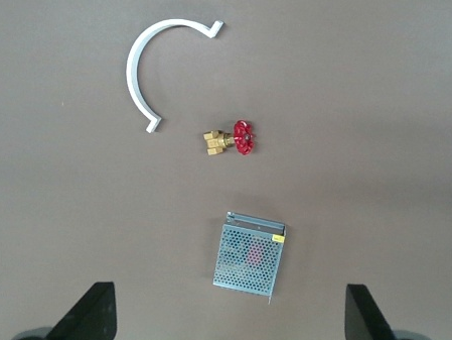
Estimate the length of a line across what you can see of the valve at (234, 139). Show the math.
Physical size ≈ 7.5 cm
Endpoints: (207, 147), (254, 134)
Apparent size = sqrt((254 - 207)^2 + (147 - 134)^2) = 49 px
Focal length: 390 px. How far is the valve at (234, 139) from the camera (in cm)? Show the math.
Distance = focal length * physical size / apparent size = 390 * 7.5 / 49 = 59.7 cm
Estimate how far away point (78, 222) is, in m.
0.674
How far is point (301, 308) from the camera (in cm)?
67.9
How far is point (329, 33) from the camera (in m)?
0.576
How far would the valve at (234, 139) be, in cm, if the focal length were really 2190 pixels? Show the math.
Distance = focal length * physical size / apparent size = 2190 * 7.5 / 49 = 335.2 cm
